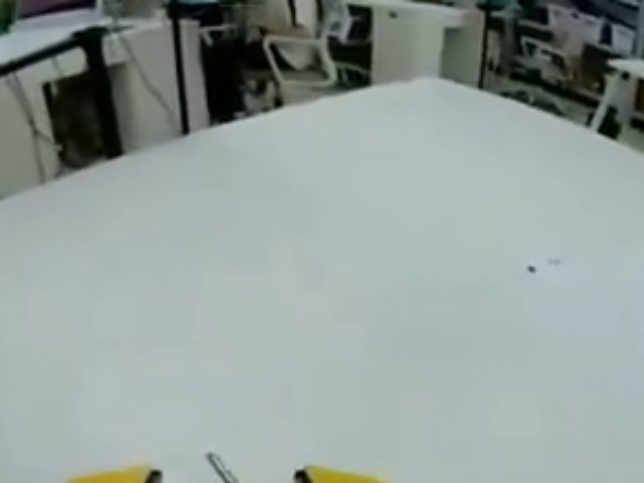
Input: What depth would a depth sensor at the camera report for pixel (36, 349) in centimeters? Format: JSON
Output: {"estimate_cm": 28.2}
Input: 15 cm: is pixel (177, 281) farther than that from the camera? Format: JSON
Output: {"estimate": true}
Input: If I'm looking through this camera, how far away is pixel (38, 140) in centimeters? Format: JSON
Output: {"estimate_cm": 168.9}
